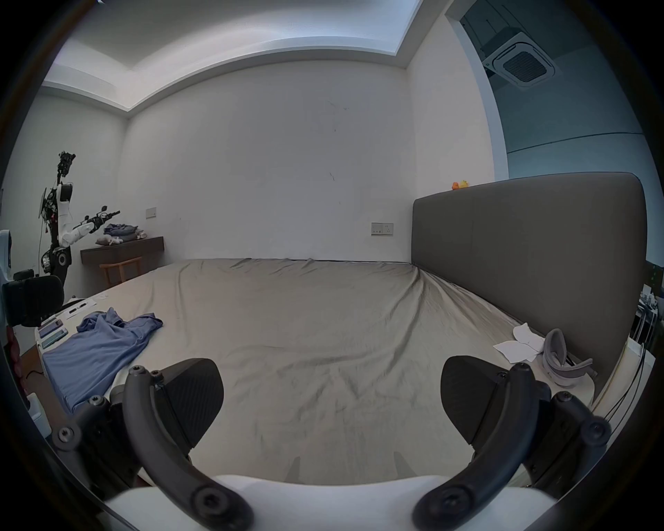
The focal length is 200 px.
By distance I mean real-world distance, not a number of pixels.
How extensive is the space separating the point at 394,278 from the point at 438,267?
29.5 centimetres

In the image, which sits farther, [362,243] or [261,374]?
[362,243]

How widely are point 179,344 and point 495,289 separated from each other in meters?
1.075

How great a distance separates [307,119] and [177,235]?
1.515m

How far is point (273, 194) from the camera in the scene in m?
1.397

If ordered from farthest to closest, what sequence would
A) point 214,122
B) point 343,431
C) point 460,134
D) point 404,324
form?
1. point 214,122
2. point 460,134
3. point 404,324
4. point 343,431

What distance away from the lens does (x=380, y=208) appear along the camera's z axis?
1.442m

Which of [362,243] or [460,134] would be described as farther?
[362,243]

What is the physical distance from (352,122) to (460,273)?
4.396 ft

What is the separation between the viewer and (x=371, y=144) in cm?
133.0

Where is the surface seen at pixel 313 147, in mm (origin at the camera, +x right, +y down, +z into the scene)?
(-144, -907, 1328)

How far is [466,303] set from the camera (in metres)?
0.671

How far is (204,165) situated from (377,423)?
192.9 centimetres

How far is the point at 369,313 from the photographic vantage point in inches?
25.16

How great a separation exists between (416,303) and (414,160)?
4.062 ft

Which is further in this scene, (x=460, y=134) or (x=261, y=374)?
(x=460, y=134)

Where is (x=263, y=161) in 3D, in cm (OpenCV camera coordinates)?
(-53.6, -81.3, 133.7)

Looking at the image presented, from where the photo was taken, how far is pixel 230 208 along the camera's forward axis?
1.405m

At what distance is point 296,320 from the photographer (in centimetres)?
58.4

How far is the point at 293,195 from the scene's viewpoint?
1.405 metres

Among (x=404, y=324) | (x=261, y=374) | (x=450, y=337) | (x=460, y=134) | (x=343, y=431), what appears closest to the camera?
(x=343, y=431)

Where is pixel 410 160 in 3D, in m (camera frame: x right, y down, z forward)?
(0.631, -0.851, 1.358)

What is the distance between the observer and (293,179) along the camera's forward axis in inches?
54.31
